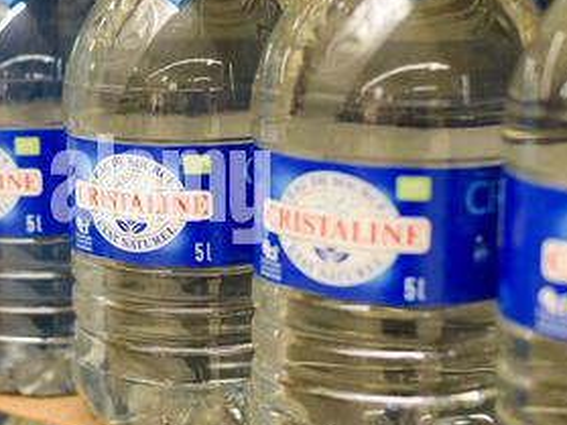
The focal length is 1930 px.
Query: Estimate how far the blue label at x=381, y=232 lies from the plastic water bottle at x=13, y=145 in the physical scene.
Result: The 3D distance between the plastic water bottle at x=13, y=145 and the blue label at x=381, y=232 comes to 12.1 inches.
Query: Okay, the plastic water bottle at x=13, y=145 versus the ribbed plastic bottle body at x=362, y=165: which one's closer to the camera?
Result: Comparing how far the plastic water bottle at x=13, y=145 and the ribbed plastic bottle body at x=362, y=165 are from the camera, the nearer is the ribbed plastic bottle body.
